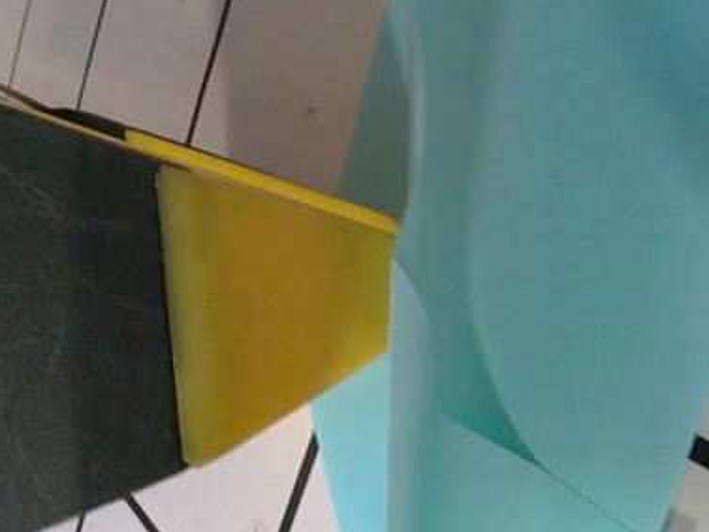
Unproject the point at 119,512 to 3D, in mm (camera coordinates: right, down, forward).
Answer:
(-77, 80, 235)

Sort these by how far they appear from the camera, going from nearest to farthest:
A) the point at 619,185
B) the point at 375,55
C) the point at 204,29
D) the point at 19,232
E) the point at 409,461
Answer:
the point at 19,232 → the point at 619,185 → the point at 409,461 → the point at 375,55 → the point at 204,29

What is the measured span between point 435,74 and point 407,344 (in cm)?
5.8

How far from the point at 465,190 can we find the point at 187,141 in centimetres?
11.8

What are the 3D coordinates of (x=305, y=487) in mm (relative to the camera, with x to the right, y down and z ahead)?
(-12, 52, 172)

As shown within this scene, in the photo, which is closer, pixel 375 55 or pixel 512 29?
pixel 512 29

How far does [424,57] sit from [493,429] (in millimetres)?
82

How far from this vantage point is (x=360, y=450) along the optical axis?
160mm

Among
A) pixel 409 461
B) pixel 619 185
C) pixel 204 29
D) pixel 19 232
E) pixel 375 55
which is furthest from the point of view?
pixel 204 29

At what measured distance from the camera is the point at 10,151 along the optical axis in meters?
0.08

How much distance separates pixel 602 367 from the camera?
4.81 inches

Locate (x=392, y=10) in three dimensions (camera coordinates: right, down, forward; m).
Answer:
(0.009, -0.058, 0.176)

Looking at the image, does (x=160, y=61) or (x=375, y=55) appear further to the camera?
(x=160, y=61)

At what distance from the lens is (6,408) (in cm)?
8.1

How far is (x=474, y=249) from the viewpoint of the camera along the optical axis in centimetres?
14.6

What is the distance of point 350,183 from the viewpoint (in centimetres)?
17.7

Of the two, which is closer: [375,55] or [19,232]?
[19,232]

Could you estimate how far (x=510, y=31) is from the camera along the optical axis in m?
0.15

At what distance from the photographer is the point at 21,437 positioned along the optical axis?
0.08 m

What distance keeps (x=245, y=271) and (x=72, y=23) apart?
0.29 metres

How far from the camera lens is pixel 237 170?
0.510 ft

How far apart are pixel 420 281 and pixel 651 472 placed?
6.1 centimetres
